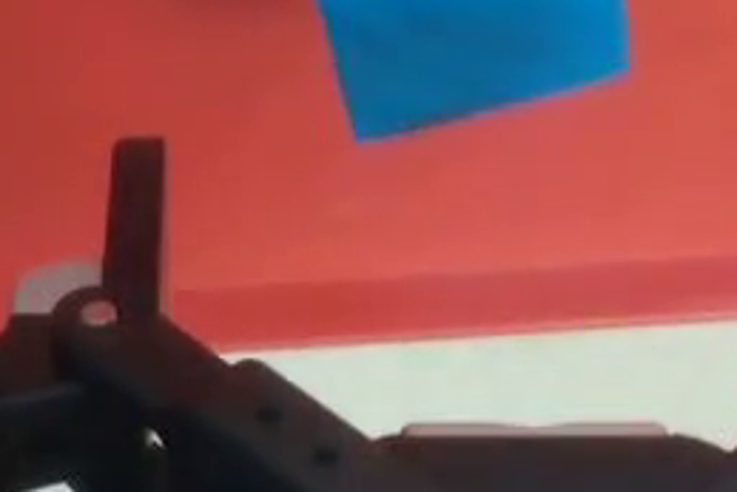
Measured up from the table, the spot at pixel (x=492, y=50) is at 71 mm.
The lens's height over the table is 281 mm.
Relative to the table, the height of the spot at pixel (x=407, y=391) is 0 mm.
